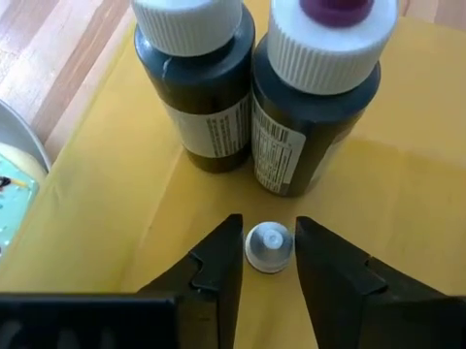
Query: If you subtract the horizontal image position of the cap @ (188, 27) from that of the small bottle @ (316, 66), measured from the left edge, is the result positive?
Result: yes
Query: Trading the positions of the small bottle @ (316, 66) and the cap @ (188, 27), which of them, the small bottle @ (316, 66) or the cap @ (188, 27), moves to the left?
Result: the small bottle
